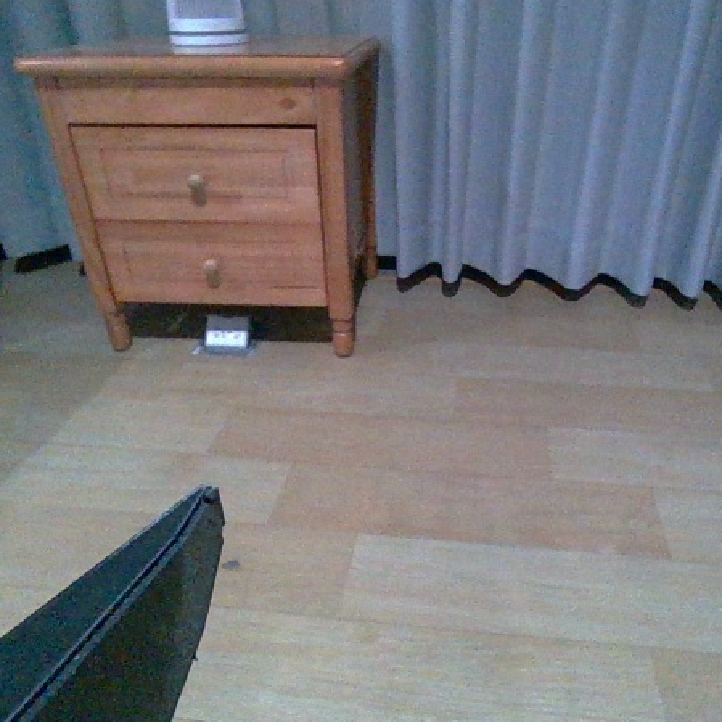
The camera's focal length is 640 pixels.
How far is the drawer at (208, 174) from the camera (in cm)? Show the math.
True size ~ 36.4 cm
Opposite edges: (82, 173), (317, 175)
Size in the image = sqrt((317 - 82)**2 + (175 - 173)**2) = 235 px
Depth = focal length * true size / size in the image = 640 * 36.4 / 235 = 99.1 cm
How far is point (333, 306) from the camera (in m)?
1.04
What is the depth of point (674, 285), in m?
1.46
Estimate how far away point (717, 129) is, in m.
1.12
